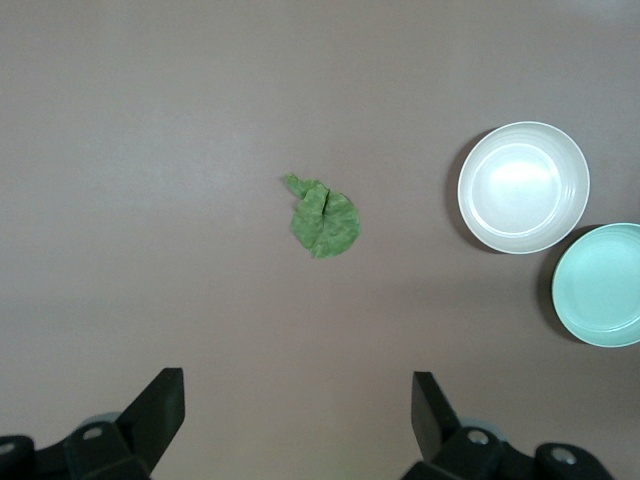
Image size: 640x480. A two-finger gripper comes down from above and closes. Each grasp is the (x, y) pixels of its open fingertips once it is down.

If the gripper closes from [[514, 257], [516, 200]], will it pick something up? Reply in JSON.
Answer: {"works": true}

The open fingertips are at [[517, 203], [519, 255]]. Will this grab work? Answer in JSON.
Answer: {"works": true}

